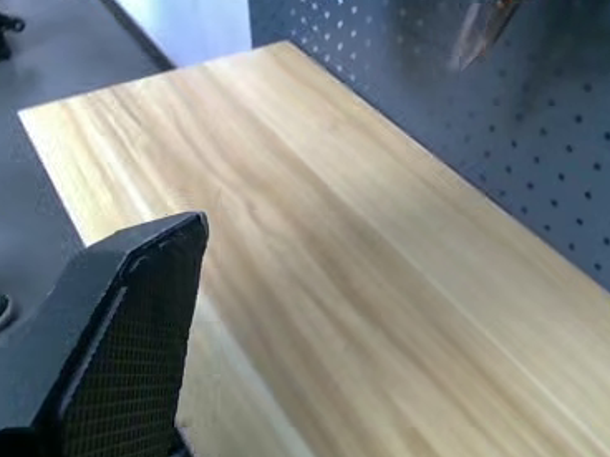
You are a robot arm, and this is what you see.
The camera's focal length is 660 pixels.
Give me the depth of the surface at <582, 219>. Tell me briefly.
Somewhere near 18.0 inches.
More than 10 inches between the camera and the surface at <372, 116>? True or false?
true
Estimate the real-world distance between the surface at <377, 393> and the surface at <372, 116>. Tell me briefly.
Roughly 11.5 inches in a straight line.
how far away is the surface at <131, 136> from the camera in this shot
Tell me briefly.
Roughly 24.2 inches.
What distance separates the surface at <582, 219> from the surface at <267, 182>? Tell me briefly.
Straight line: 9.9 inches.
